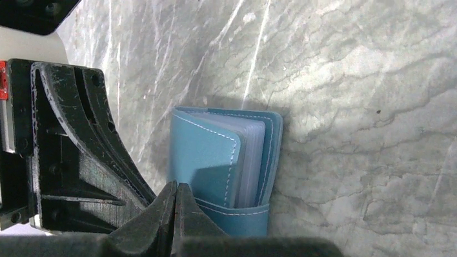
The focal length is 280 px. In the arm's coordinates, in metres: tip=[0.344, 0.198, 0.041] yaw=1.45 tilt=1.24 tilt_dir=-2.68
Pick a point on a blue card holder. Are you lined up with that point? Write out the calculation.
Blue card holder: at (206, 152)
Going straight down, the gripper lands at: (224, 186)
Gap right in the picture: about 0.013 m (measured in the arm's xy plane; from this camera angle, the point appears left of the landing spot)
Gap up in the picture: about 0.019 m
Picture right, in the arm's axes = (cos(yaw), sin(yaw)) = (cos(1.45), sin(1.45)) = (0.121, 0.993)
Picture up, in the arm's axes = (-sin(yaw), cos(yaw)) = (-0.993, 0.121)
Move = gap right * picture right + gap up * picture up = 0.013 * (0.121, 0.993) + 0.019 * (-0.993, 0.121) = (-0.017, 0.015) m
Goal = tip + move = (0.344, 0.198) + (-0.017, 0.015) = (0.327, 0.213) m
Length of the move = sqrt((-0.017)^2 + 0.015^2) = 0.023 m
Lined up (within 0.02 m)? 0.023 >= 0.02, so no
